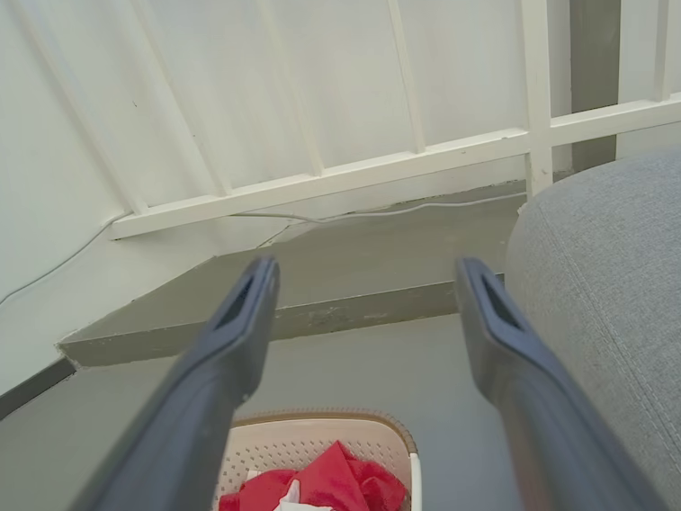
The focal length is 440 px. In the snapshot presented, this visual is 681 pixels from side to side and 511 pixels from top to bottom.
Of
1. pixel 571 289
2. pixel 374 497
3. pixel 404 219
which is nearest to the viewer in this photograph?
pixel 571 289

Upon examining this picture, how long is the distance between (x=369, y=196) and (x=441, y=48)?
1.195 ft

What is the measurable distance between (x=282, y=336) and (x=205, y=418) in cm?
80.8

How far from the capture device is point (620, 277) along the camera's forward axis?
0.311 m

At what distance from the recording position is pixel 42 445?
813 millimetres

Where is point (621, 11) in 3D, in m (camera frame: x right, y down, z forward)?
(0.535, -0.466, 0.791)

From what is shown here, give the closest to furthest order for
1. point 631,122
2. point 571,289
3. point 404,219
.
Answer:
point 571,289
point 631,122
point 404,219

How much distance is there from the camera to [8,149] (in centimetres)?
78.2

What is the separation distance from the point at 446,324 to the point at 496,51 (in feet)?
1.905

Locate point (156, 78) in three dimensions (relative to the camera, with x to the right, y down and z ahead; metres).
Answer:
(-0.384, -0.366, 0.892)

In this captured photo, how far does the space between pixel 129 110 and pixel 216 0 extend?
291mm

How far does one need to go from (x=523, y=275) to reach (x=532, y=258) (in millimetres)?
23

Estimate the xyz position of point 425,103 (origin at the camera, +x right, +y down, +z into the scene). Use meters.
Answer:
(0.188, -0.336, 0.956)

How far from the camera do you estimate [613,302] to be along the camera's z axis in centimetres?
30.2

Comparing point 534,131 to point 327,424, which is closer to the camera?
point 327,424

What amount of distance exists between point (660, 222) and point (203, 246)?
0.949 meters

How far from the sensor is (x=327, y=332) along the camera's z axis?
0.846m

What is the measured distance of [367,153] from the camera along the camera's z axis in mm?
1046

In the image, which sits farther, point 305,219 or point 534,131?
point 305,219

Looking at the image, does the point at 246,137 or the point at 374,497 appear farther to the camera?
the point at 246,137

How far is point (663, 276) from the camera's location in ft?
0.947

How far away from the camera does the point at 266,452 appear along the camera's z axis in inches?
22.16

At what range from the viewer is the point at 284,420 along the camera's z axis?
1.764 feet
